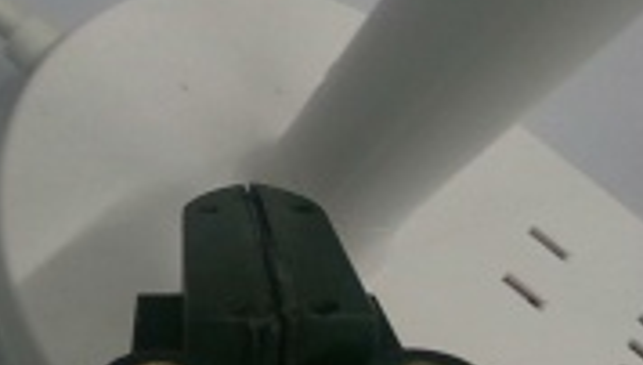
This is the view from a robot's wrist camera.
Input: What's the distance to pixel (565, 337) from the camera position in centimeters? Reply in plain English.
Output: Somewhere near 14.0 centimetres.
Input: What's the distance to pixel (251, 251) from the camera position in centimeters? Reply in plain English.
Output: Somewhere near 8.7 centimetres.
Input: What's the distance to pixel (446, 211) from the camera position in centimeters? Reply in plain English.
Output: Somewhere near 14.4 centimetres.
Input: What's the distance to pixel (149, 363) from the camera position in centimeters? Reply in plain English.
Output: Somewhere near 7.0 centimetres.
